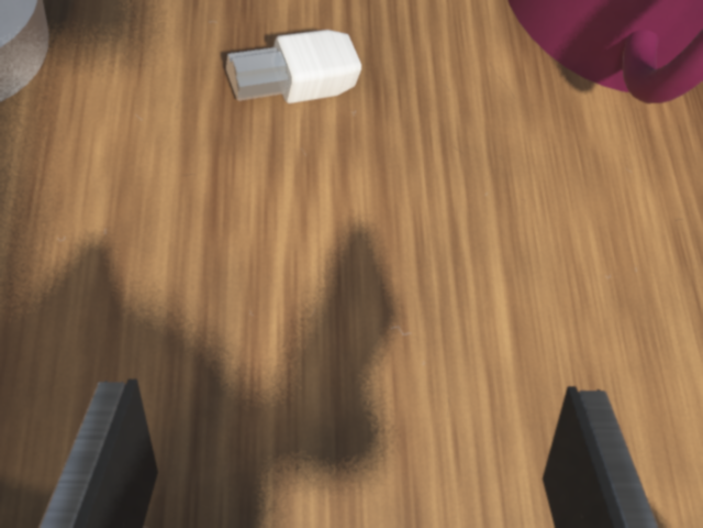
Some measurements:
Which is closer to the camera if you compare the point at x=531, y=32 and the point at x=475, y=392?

point at x=475, y=392

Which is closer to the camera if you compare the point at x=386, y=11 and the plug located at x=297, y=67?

plug located at x=297, y=67

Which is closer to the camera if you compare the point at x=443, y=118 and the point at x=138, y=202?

point at x=138, y=202

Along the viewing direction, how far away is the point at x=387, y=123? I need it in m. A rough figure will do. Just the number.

0.22

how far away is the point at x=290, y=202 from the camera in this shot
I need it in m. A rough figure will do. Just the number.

0.20

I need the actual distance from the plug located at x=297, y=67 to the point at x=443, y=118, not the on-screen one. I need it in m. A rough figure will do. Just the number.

0.05

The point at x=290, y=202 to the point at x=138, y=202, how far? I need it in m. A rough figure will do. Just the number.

0.04

